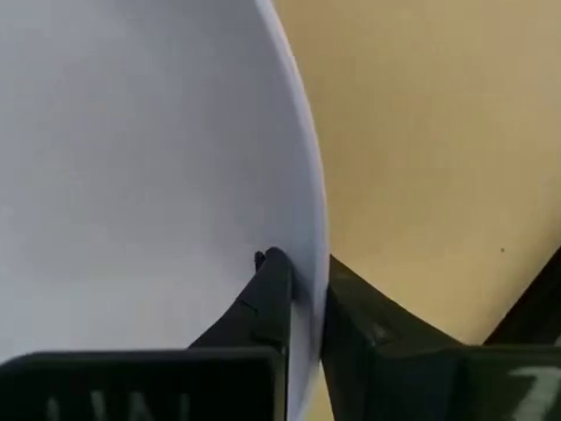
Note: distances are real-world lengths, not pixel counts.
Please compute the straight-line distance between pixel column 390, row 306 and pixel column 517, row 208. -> Straight line: 8.8 centimeters.
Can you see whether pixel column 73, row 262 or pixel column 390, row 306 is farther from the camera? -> Pixel column 73, row 262 sits farther back.
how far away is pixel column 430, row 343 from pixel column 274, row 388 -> ~3.6 centimeters
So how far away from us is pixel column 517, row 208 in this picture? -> It's about 13.4 centimeters away.
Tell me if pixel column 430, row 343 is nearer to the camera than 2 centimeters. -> No.
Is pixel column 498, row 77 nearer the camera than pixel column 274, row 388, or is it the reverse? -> Pixel column 274, row 388 sits closer.
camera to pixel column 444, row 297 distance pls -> Around 14.5 centimeters.
